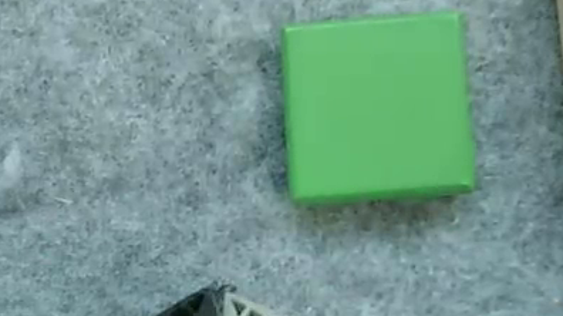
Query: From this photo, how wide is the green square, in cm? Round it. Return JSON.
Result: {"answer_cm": 3}
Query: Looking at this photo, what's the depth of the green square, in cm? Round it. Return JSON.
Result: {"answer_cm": 12}
